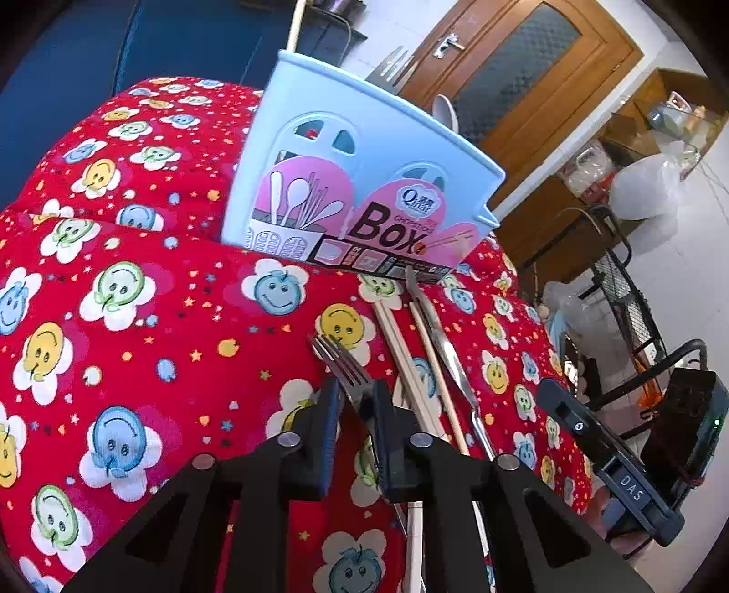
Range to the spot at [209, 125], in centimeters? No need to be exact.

20 cm

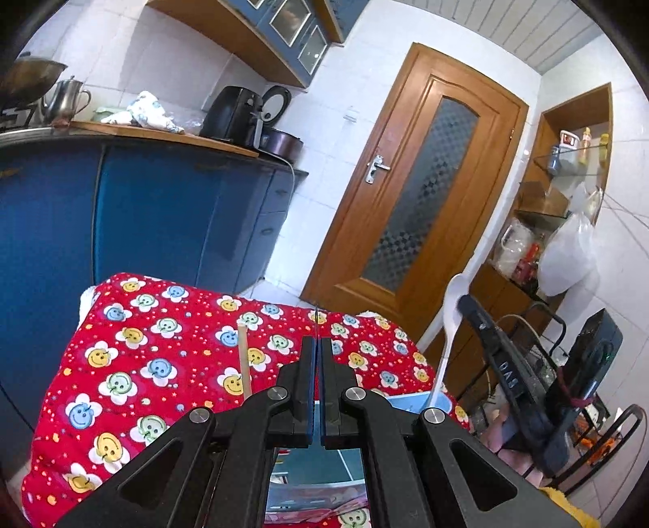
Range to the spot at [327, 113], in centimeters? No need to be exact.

128 cm

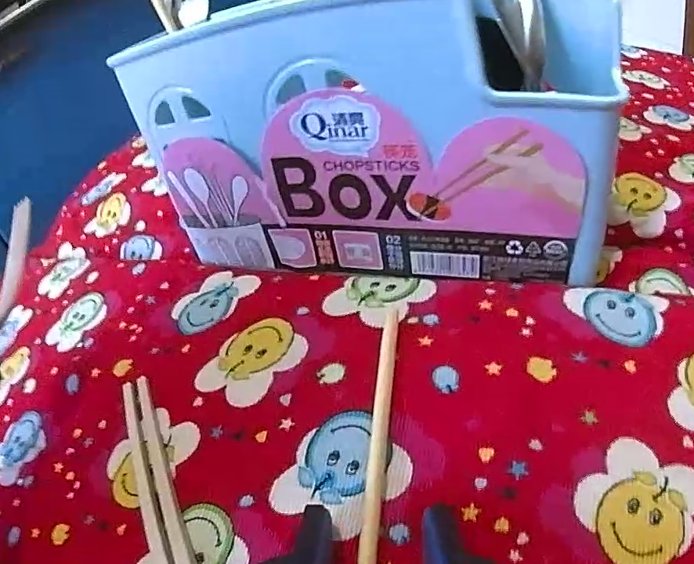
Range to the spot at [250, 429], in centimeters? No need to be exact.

15 cm

